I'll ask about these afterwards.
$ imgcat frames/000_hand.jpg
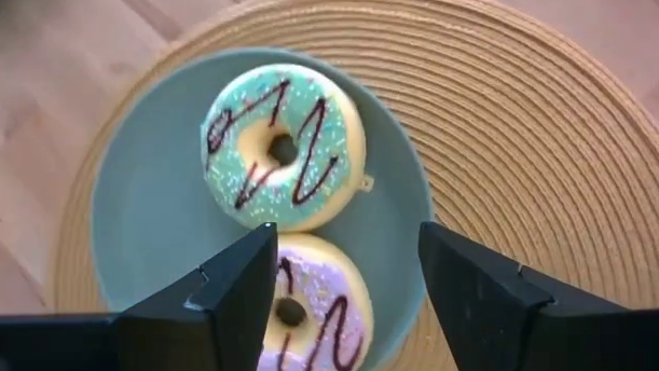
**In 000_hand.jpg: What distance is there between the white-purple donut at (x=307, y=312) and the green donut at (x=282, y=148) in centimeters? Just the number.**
8.1

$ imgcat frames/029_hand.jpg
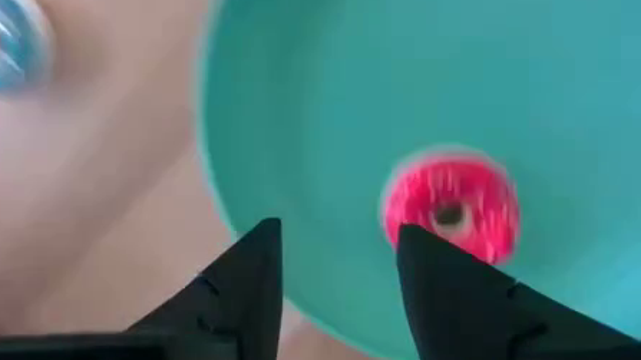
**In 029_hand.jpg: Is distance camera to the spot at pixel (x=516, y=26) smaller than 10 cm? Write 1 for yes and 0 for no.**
0

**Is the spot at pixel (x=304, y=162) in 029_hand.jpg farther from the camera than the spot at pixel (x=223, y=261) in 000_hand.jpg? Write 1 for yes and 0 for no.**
1

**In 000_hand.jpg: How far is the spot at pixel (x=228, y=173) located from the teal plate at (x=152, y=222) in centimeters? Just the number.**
7.1

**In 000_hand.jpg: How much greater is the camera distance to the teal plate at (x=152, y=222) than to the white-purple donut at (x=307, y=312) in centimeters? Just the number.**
4.0

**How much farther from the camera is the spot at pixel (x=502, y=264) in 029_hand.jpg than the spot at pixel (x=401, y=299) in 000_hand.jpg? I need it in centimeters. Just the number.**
2.7

